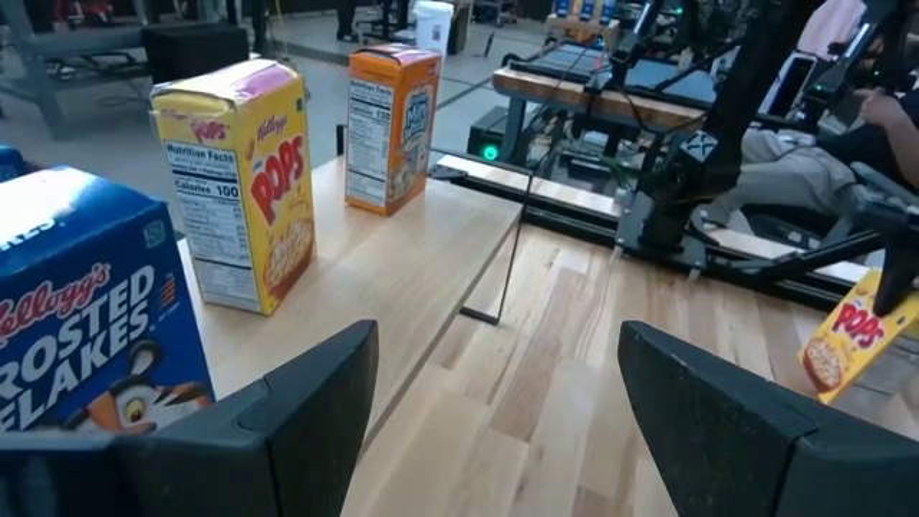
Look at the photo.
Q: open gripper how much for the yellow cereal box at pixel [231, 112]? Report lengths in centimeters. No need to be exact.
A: That'd be about 7 cm.
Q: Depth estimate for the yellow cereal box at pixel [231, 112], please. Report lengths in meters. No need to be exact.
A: It's roughly 0.20 m from the lens.
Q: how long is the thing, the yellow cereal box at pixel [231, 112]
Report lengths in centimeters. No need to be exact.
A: Probably 13 cm.
